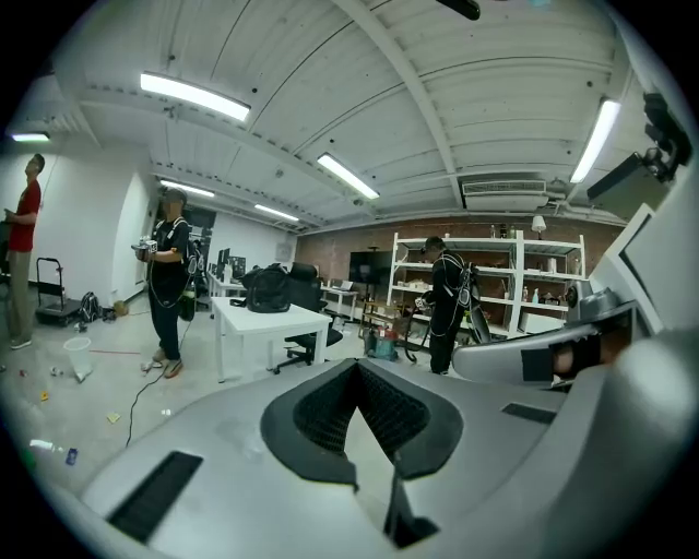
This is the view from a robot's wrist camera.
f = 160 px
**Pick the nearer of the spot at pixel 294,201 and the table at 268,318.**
table at 268,318

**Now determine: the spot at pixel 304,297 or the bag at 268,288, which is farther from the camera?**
spot at pixel 304,297

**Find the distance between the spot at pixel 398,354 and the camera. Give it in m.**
2.27

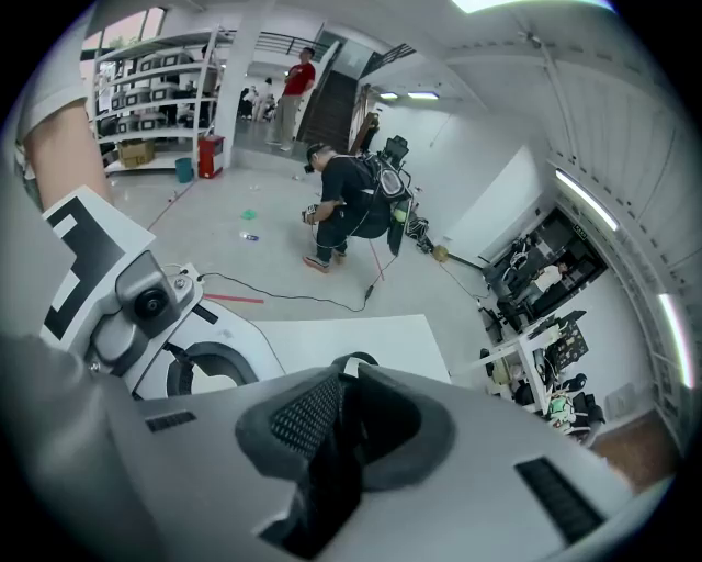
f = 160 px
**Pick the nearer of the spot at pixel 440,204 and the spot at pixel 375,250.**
spot at pixel 375,250

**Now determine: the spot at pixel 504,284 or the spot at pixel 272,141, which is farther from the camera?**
spot at pixel 504,284

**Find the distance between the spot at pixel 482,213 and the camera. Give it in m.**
2.23

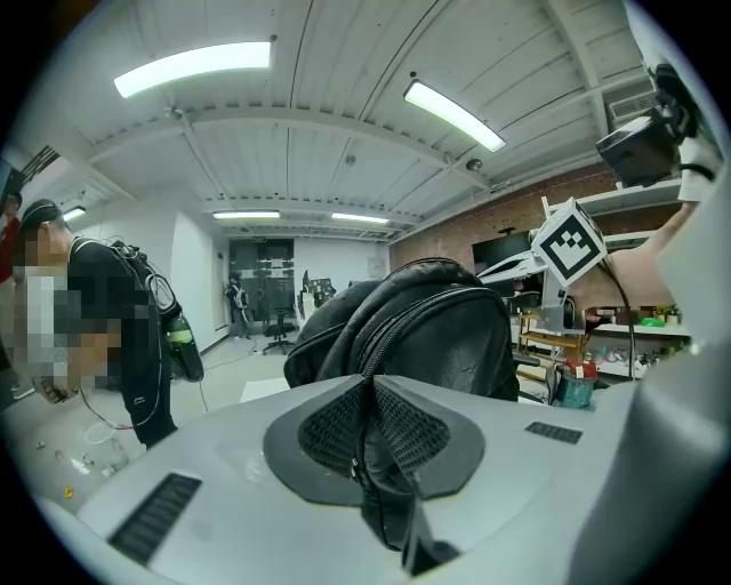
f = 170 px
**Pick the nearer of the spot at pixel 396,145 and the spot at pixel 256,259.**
spot at pixel 396,145

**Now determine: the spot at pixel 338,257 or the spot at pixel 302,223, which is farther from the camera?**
spot at pixel 338,257

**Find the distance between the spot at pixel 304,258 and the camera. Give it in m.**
4.26

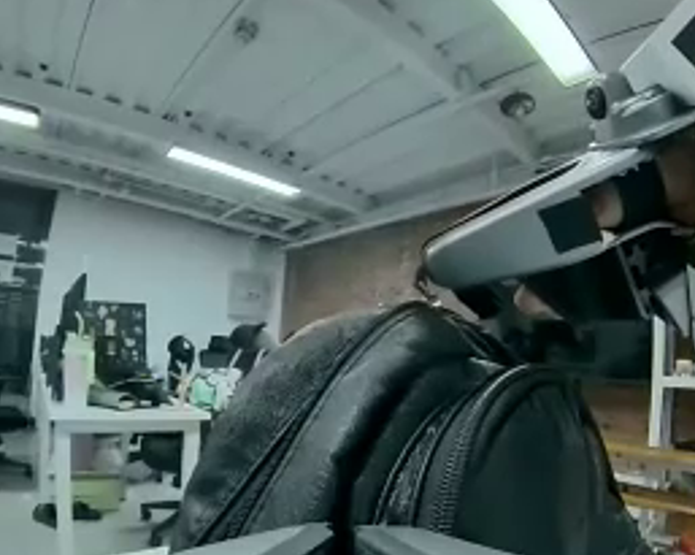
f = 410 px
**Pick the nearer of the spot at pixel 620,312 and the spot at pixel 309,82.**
spot at pixel 620,312

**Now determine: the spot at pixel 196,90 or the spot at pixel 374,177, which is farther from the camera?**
spot at pixel 374,177

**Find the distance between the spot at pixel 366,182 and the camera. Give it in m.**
4.32

